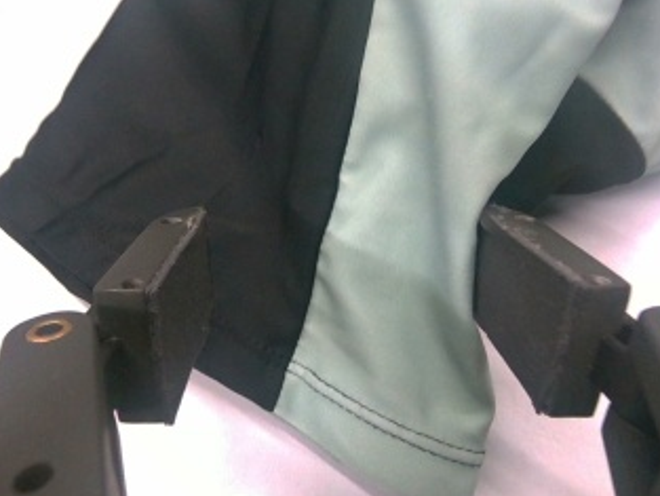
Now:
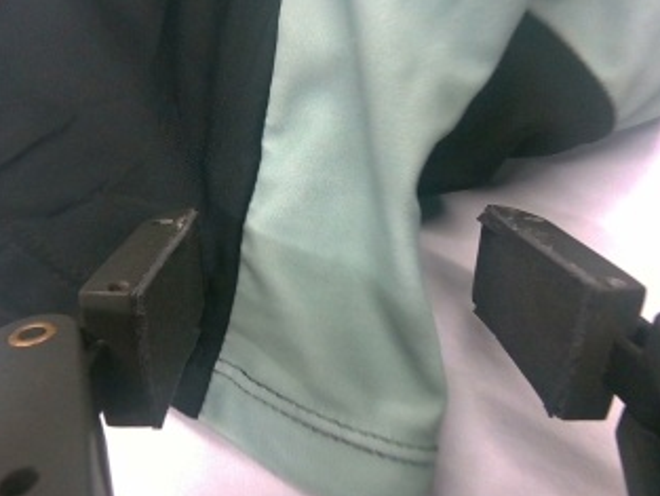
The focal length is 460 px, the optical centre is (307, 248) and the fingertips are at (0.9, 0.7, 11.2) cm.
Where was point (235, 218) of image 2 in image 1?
[312, 241]
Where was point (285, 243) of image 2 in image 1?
[357, 267]
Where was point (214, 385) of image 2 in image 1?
[287, 383]
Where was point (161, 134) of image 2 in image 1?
[244, 162]
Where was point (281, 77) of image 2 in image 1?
[360, 122]
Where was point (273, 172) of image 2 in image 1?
[348, 201]
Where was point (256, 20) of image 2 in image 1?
[340, 72]
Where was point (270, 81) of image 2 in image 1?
[350, 125]
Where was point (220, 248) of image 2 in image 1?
[297, 265]
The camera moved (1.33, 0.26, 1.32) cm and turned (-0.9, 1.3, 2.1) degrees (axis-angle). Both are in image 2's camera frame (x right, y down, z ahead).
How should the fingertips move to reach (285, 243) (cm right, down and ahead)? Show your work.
Same point in image 1: (357, 267)
Lens distortion: small
With the camera's turn undone = (357, 267) rotated by (0.9, -1.3, -2.1) degrees = (347, 258)
Disparity in x = 347 - 285 = 62 px
Pixels from centre = 347 - 307 = 40 px
Depth = (focal length · move right - pixels from centre · move ahead) / disparity = (460 · 1.33 - 40 · 1.32) / 62 = (611.8 - 52.8) / 62 = 559 / 62 = 9.0 cm
Right of the camera = (x - centre x) · depth / focal length = (285 - 307) · 9.0 / 460 = -0.4 cm
Down from the camera = (y - centre y) · depth / focal length = (243 - 248) · 9.0 / 460 = -0.1 cm
From the fingertips = (right, down, depth) - fingertips = (-0.4, -0.1, 9.0) - (0.9, 0.7, 11.2) = (-1.3, -0.8, -2.2) cm
Would closing now pinch that exact spot? maybe
